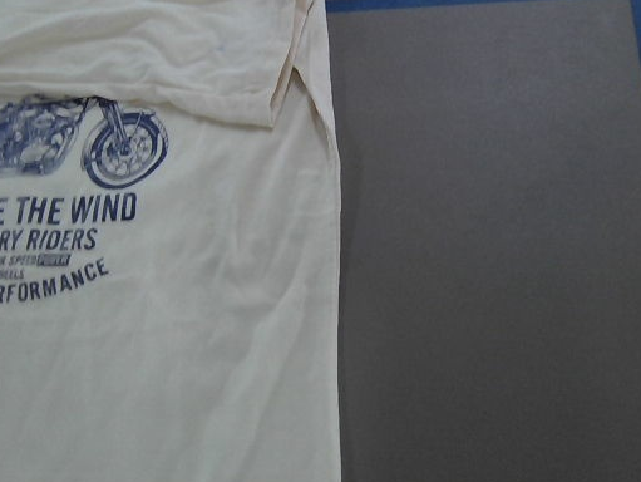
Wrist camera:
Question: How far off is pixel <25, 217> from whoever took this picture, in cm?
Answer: 33.3 centimeters

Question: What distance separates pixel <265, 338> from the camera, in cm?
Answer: 28.8 centimeters

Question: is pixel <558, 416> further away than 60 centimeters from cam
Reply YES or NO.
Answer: NO

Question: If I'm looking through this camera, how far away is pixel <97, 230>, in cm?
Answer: 32.3 centimeters

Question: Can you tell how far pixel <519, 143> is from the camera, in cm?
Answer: 30.1 centimeters

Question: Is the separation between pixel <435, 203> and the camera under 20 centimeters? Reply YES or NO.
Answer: NO

